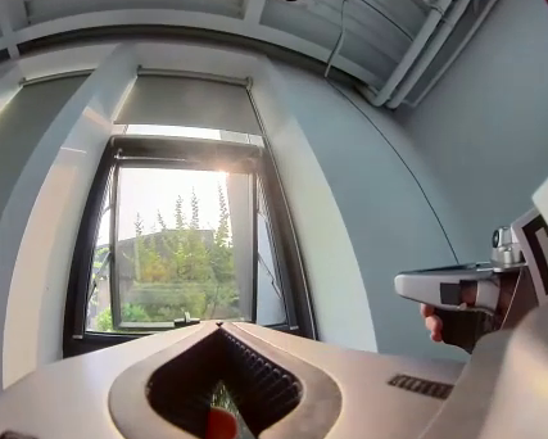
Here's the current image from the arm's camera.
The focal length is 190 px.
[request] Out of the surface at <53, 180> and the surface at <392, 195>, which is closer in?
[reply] surface at <53, 180>
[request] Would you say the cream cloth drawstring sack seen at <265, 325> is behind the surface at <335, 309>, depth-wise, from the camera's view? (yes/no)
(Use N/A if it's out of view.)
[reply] N/A
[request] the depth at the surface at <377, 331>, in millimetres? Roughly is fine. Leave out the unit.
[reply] 411
